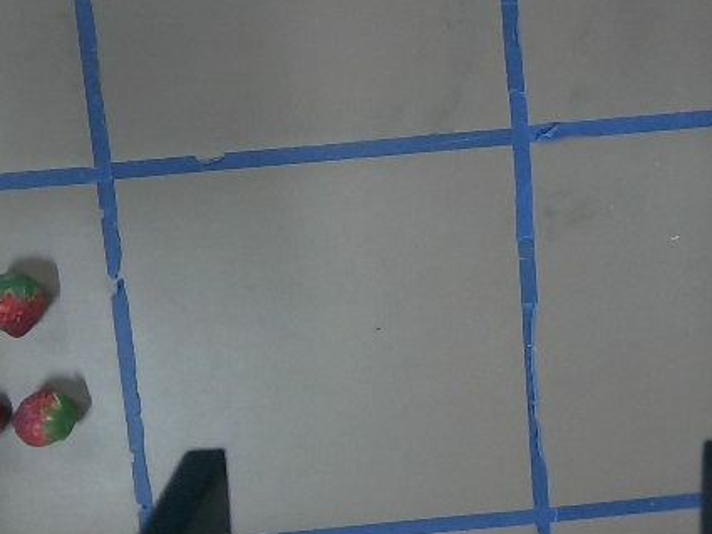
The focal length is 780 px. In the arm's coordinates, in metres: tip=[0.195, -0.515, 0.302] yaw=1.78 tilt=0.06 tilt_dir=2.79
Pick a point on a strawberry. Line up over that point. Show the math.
Strawberry: at (14, 305)
Spot straight below the gripper: (410, 256)
Gap right in the image ~ -0.221 m
Gap up in the image ~ -0.019 m
Image right, in the arm's axes = (cos(yaw), sin(yaw)) = (cos(1.78), sin(1.78)) = (-0.208, 0.978)
Image up, in the arm's axes = (-sin(yaw), cos(yaw)) = (-0.978, -0.208)
Move = gap right * image right + gap up * image up = -0.221 * (-0.208, 0.978) + (-0.019) * (-0.978, -0.208) = (0.065, -0.212) m
Target = tip + move = (0.195, -0.515) + (0.065, -0.212) = (0.260, -0.727) m
Distance to move = sqrt(0.065**2 + (-0.212)**2) = 0.222 m
Already lined up (within 0.02 m)? 0.222 >= 0.02, so no
